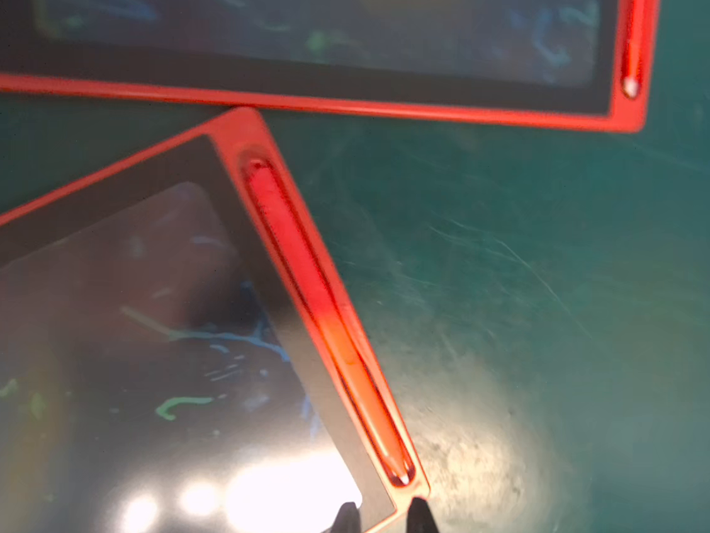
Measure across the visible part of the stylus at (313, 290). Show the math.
Real span ≈ 11.7 cm
Endpoints: (251, 160), (406, 485)
Apparent span = sqrt((406 - 251)^2 + (485 - 160)^2) = 360 px
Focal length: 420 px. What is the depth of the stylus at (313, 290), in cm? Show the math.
Depth = focal length * real span / apparent span = 420 * 11.7 / 360 = 13.7 cm
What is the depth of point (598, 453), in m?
0.178
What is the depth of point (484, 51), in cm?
13.8
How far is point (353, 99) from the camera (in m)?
0.131
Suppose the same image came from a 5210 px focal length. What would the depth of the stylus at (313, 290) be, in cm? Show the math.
Depth = focal length * real span / apparent span = 5210 * 11.7 / 360 = 169.3 cm
